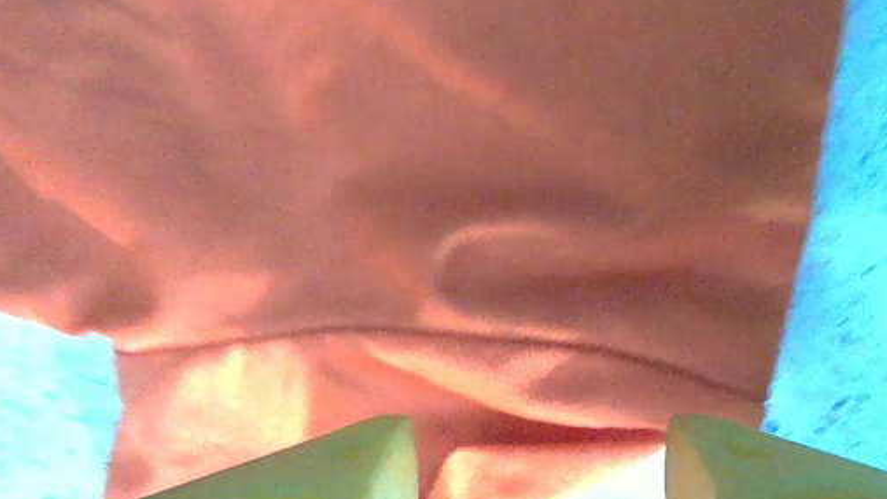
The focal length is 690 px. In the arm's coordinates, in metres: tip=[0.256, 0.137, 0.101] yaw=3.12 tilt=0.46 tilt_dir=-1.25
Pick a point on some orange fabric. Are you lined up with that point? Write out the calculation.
Orange fabric: pixel (396, 91)
Spot straight below the gripper: (591, 317)
Offset right in the image ≈ -0.052 m
Offset up in the image ≈ 0.060 m
Image right, in the arm's axes = (cos(yaw), sin(yaw)) = (cos(3.12), sin(3.12)) = (-1.000, 0.022)
Image up, in the arm's axes = (-sin(yaw), cos(yaw)) = (-0.022, -1.000)
Move = offset right × image right + offset up × image up = -0.052 × (-1.000, 0.022) + 0.060 × (-0.022, -1.000) = (0.051, -0.061) m
New position = tip + move = (0.256, 0.137) + (0.051, -0.061) = (0.307, 0.076) m
Length of the move = √(0.051² + (-0.061)²) = 0.080 m
Lined up (within 0.02 m)? 0.080 ≥ 0.02, so no
